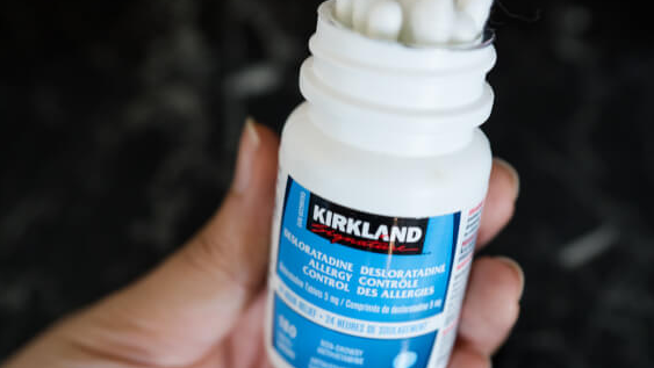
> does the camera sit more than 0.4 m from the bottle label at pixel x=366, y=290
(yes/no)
no
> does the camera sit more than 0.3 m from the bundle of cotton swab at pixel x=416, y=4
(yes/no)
no
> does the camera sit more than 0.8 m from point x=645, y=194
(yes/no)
no
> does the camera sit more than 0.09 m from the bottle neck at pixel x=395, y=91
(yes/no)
yes
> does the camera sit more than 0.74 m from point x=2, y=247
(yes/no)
no
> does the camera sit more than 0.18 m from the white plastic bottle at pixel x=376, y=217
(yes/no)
yes
